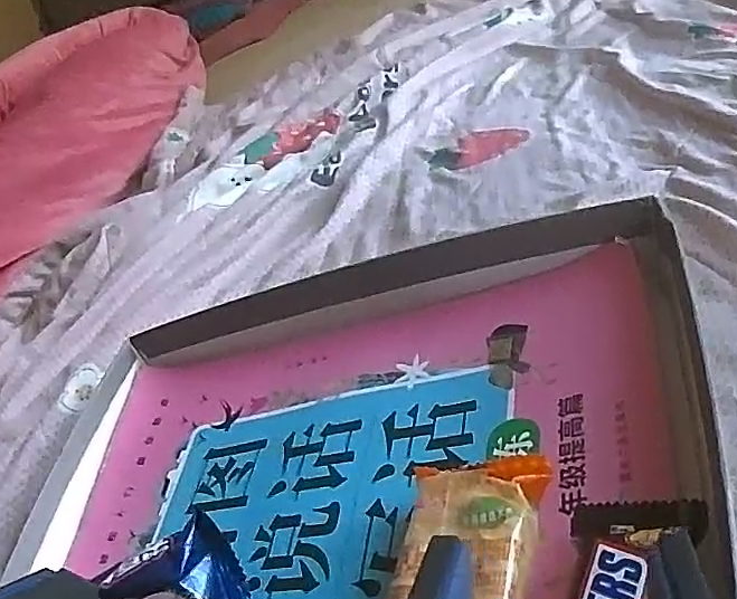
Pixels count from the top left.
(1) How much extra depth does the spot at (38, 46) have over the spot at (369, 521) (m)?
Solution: 0.714
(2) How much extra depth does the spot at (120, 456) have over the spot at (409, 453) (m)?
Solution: 0.093
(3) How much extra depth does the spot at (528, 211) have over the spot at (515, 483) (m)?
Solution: 0.186
